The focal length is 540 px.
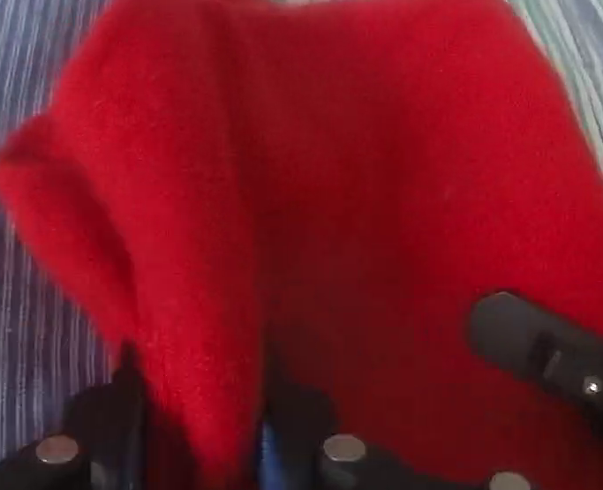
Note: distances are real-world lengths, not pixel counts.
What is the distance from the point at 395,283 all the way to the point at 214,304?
69 millimetres

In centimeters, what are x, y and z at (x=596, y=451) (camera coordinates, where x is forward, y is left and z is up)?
(15.2, -10.0, -6.8)

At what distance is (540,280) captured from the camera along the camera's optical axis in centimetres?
16.5

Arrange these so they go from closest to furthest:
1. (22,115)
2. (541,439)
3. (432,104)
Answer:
1. (22,115)
2. (541,439)
3. (432,104)

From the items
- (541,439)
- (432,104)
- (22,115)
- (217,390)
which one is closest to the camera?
(217,390)

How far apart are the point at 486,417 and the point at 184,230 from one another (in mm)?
104

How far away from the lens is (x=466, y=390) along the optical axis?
14.9cm

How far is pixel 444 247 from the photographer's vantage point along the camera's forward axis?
161mm

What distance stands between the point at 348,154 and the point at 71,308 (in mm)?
84

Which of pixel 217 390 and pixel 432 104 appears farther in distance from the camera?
pixel 432 104

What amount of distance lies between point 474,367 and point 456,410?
0.014 m

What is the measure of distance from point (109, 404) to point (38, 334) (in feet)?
0.133

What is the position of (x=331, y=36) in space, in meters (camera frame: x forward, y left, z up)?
(0.166, -0.011, 0.066)

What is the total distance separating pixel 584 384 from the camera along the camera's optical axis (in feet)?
0.409

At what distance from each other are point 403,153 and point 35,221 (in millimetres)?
108

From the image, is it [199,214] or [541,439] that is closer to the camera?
[199,214]

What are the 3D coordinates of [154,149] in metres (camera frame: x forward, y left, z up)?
(0.106, 0.029, 0.019)

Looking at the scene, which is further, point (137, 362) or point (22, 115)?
point (22, 115)

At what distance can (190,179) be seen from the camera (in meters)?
0.105

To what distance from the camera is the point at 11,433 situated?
0.106m

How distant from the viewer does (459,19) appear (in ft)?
0.613

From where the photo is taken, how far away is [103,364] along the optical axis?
121mm

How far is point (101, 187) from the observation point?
10.9 cm
